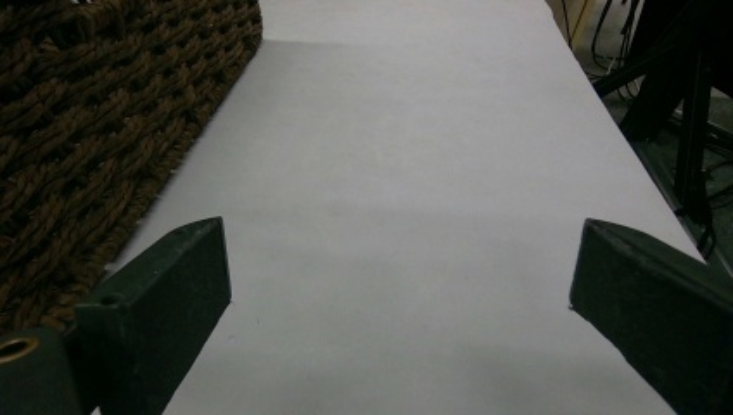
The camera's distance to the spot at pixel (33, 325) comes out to 133mm.
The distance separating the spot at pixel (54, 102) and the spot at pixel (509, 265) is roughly 193mm.
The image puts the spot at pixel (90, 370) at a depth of 57mm.
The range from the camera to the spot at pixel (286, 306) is 155mm.
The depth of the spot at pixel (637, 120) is 1203mm.
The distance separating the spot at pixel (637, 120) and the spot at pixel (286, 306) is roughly 1424mm.
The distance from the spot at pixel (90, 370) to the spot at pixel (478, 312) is 132mm.
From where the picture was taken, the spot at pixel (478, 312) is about 153mm away.
